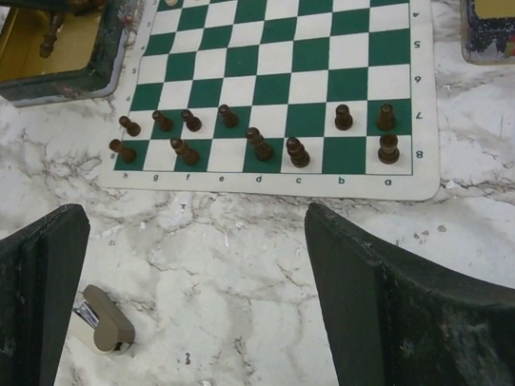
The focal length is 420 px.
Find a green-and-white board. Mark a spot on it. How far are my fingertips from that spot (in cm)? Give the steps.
Where the fingertips would meet: at (194, 213), depth ≈ 14.9 cm
Green-and-white board: at (279, 53), depth ≈ 43.4 cm
Ahead = object depth − fingertip depth = 43.4 − 14.9 = 28.5 cm
Right of the fingertips ≈ 7.9 cm
Down from the fingertips ≈ -13.1 cm
Straight-line distance = √(ahead² + right² + down²) = √(28.5² + 7.9² + (-13.1)²) = 32.3 cm
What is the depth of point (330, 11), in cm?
43.5
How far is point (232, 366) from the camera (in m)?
0.33
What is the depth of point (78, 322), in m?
0.37
